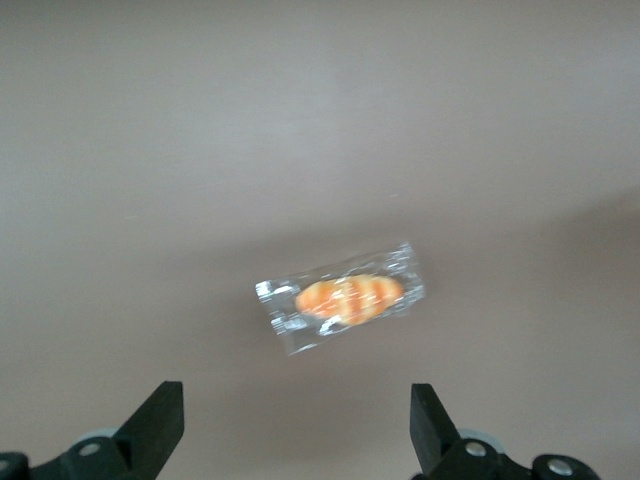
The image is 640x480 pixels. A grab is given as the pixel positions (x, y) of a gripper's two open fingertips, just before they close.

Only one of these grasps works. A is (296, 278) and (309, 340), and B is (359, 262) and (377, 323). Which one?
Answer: B

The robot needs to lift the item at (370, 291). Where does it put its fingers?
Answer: [[338, 270], [365, 324]]

